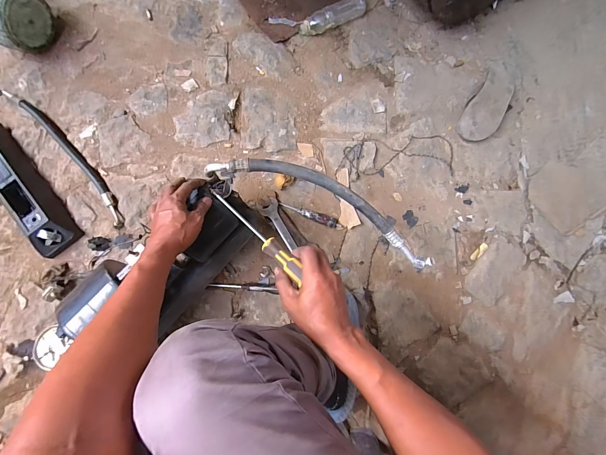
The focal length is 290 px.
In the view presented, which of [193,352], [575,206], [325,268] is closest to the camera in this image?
[193,352]

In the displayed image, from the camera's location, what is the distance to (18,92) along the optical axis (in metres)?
0.813

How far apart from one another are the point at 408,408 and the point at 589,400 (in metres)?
0.746

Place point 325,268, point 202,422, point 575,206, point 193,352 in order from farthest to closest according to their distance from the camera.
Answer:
point 575,206 → point 325,268 → point 193,352 → point 202,422

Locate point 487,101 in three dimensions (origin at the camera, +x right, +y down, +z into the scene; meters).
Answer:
(0.493, -0.337, 0.783)

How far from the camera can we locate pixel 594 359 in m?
0.757

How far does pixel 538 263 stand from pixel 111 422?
0.973 meters

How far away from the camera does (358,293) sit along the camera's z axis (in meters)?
0.735

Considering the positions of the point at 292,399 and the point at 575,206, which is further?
the point at 575,206

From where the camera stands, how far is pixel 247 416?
0.797 ft

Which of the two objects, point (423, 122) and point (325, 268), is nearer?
point (325, 268)

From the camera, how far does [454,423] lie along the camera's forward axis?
0.331 metres

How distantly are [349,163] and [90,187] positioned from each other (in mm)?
708

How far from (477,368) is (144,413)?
0.796m

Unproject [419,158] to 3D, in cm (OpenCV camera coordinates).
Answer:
(32.2, -19.0, 81.2)

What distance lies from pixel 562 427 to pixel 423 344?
1.240ft

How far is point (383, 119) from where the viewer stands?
835mm

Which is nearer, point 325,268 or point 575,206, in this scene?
point 325,268

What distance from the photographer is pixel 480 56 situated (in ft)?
2.781

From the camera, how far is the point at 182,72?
0.840m

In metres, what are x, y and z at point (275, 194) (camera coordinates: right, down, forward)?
(-0.075, -0.090, 0.807)

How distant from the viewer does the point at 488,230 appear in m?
0.808

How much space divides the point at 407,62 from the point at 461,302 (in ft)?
2.274
